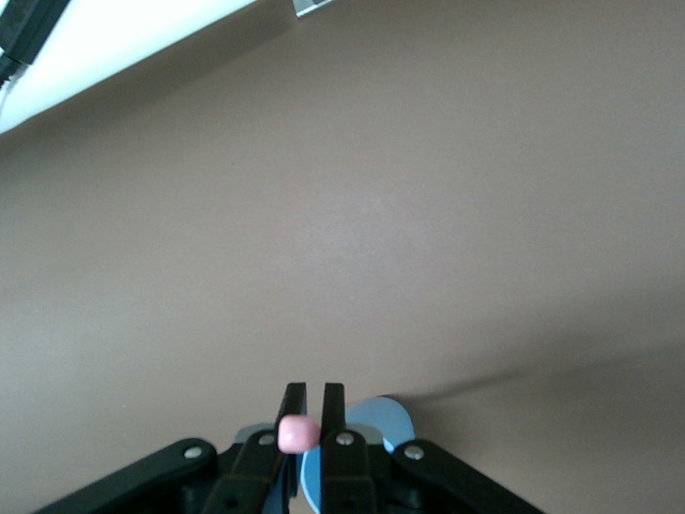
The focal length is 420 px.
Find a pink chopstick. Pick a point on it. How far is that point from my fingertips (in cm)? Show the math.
Where the fingertips would meet: pixel (318, 409), depth ≈ 16.4 cm
Pink chopstick: pixel (299, 433), depth ≈ 11.7 cm
Forward = object depth - fingertip depth = 11.7 - 16.4 = -4.7 cm
Right of the fingertips ≈ -0.2 cm
Down from the fingertips ≈ -1.0 cm
Total distance = √(forward² + right² + down²) = √((-4.7)² + (-0.2)² + (-1.0)²) = 4.8 cm
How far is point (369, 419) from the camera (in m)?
0.322
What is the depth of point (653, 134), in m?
0.315
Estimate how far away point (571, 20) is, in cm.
33.4
